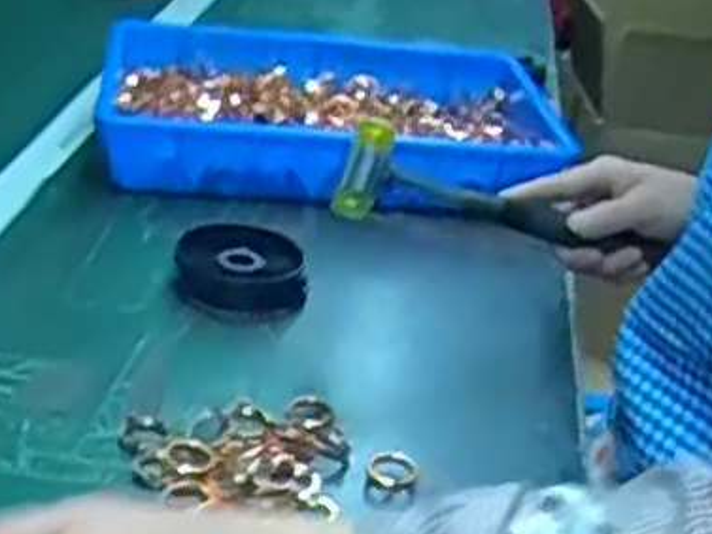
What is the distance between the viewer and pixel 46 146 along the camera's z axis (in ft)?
3.20

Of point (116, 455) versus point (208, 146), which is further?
point (208, 146)

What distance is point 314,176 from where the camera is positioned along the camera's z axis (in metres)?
0.89

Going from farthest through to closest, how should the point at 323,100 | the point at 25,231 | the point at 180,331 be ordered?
the point at 323,100, the point at 25,231, the point at 180,331

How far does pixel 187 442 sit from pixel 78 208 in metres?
0.31

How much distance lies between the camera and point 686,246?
2.187 feet

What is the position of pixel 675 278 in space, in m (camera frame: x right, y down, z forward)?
(0.175, 0.006, 0.672)

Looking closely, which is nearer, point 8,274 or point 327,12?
point 8,274

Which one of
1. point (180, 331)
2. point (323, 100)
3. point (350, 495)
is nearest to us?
point (350, 495)

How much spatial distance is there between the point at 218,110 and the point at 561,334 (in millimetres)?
382

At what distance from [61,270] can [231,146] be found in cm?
16.2

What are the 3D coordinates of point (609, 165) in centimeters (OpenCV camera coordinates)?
(16.5, -6.6, 80.4)

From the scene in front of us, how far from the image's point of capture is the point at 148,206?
2.933ft

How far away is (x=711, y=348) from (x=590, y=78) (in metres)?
0.95

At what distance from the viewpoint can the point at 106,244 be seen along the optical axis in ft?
2.74

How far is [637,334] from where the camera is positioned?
27.73 inches

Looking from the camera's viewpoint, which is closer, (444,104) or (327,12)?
(444,104)

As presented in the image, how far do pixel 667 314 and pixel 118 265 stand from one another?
0.36 meters

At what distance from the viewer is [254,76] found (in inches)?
41.67

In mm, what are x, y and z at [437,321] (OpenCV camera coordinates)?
(56, 38, 849)

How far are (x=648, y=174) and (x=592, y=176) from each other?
0.160 ft

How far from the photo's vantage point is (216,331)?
733mm

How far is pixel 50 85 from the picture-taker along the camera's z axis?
111.5cm
